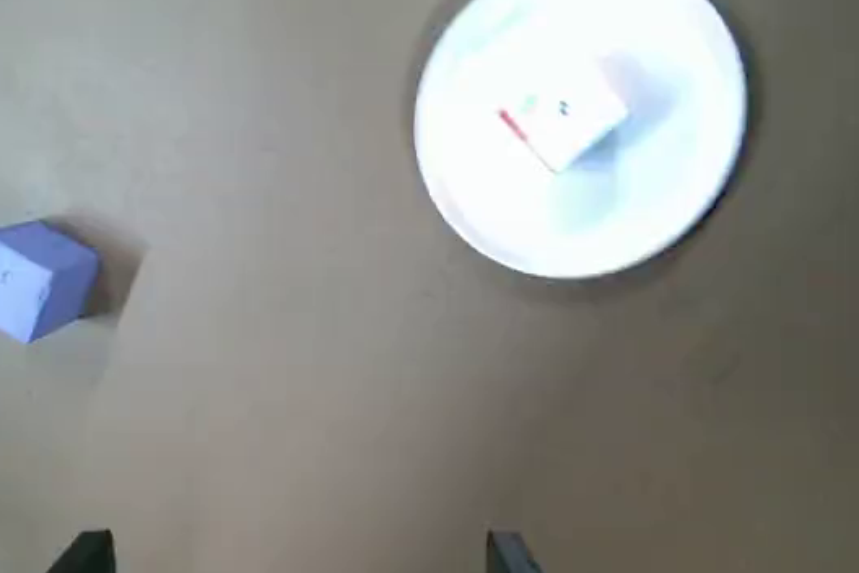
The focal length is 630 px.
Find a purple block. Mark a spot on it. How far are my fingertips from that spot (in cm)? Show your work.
Where the fingertips would meet: pixel (306, 536), depth ≈ 15.6 cm
Purple block: pixel (30, 279), depth ≈ 42.7 cm
Ahead = object depth - fingertip depth = 42.7 - 15.6 = 27.1 cm
Right of the fingertips ≈ -20.3 cm
Down from the fingertips ≈ -7.9 cm
Distance = √(ahead² + right² + down²) = √(27.1² + (-20.3)² + (-7.9)²) = 34.8 cm
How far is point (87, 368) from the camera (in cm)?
50.9
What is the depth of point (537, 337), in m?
0.43
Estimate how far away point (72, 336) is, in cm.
50.3
